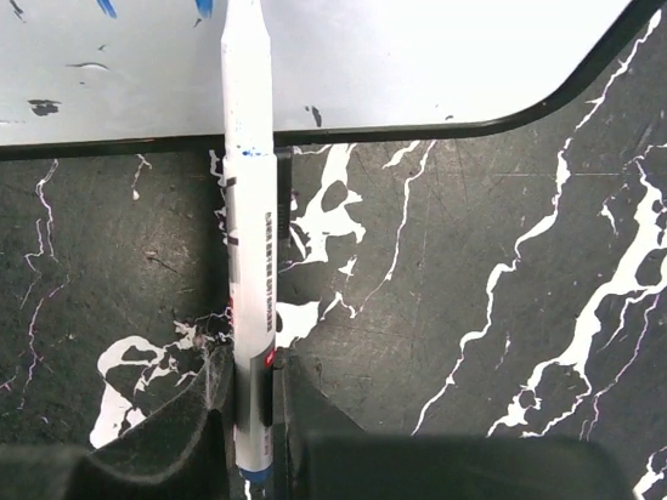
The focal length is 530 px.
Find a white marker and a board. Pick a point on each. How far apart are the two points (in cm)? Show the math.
White marker: pixel (248, 181), depth ≈ 10.1 cm
Board: pixel (11, 72), depth ≈ 9.6 cm
Offset in the image plane ≈ 4.8 cm
Depth offset = 10.1 − 9.6 = 0.5 cm
Total distance = √(offset in the image plane² + depth offset²) = √(4.8² + 0.5²) = 4.8 cm
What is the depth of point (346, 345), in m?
0.173
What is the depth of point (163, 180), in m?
0.153
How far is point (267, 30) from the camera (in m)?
0.089
